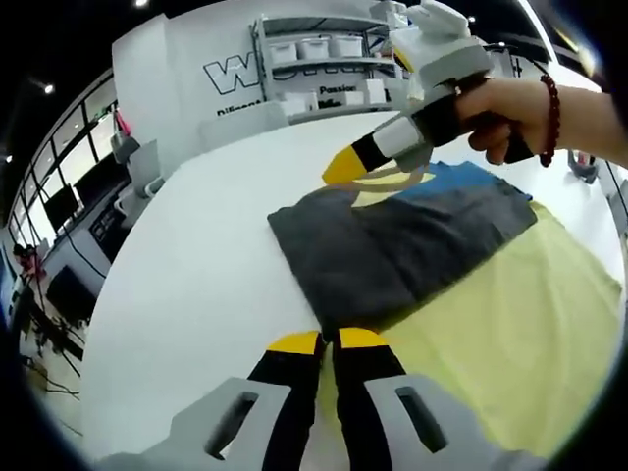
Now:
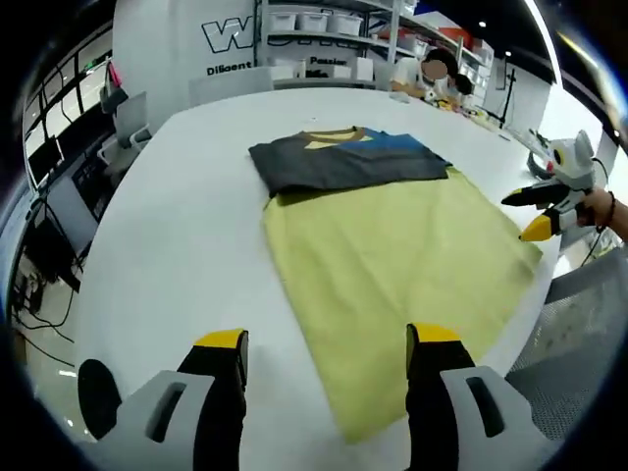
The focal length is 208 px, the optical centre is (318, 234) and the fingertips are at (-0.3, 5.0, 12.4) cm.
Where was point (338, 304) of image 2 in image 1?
out of view
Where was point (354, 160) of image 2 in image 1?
[432, 220]
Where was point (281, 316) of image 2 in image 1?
out of view
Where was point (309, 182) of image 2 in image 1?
[387, 288]
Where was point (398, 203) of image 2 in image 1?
[513, 294]
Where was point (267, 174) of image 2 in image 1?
[304, 271]
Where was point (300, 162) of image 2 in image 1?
[357, 240]
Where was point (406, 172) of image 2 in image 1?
[500, 226]
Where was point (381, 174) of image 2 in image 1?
[475, 240]
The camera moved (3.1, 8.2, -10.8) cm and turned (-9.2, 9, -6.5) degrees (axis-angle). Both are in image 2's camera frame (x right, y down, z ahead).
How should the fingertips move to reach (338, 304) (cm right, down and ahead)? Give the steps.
In image 1: out of view, so can't triangulate
Depth ≈ 15.6 cm
Right of the camera ≈ 1.5 cm
Down from the camera ≈ 5.5 cm
Offset = (right, down, depth) - fingertips = (1.5, 5.5, 15.6) - (-0.3, 5.0, 12.4) = (1.8, 0.5, 3.2) cm
Between the fingers? no
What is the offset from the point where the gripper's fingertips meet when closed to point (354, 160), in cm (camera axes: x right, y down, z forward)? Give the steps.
In image 1: (432, 220)
Lens distortion: too large to triangulate
Depth ≈ 30.0 cm
Right of the camera ≈ 5.5 cm
Down from the camera ≈ -11.4 cm
Offset = (right, down, depth) - fingertips = (5.5, -11.4, 30.0) - (-0.3, 5.0, 12.4) = (5.8, -16.4, 17.6) cm
Between the fingers? no
